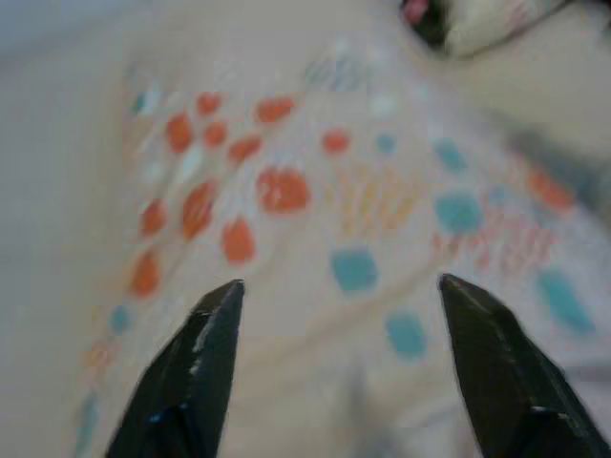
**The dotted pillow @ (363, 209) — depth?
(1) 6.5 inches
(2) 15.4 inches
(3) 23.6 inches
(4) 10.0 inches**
4

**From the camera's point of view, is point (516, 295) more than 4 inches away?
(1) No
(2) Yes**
2

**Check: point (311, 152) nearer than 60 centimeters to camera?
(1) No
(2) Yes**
2

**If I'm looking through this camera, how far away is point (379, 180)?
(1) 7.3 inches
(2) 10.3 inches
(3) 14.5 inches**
2

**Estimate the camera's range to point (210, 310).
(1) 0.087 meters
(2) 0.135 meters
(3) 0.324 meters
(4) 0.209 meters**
1

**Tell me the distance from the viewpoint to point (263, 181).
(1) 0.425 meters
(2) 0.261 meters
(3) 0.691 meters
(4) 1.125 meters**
2

